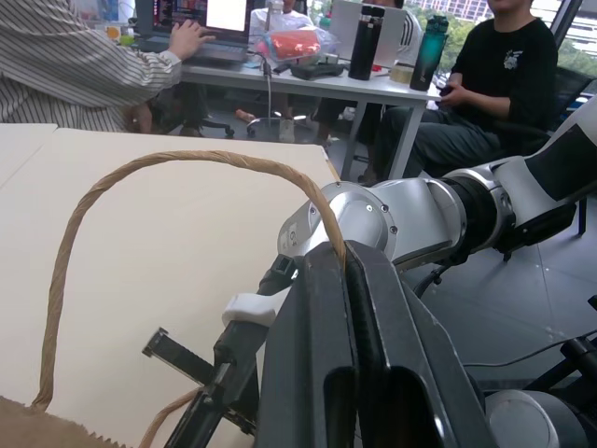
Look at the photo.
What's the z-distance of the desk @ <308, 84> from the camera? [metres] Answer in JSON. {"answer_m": 1.00}
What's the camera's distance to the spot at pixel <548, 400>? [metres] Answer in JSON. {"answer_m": 0.34}
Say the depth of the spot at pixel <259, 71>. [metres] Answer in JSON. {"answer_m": 1.00}
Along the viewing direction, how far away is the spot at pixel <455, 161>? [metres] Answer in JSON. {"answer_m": 1.28}
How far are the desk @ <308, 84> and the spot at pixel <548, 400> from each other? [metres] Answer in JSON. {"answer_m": 0.89}
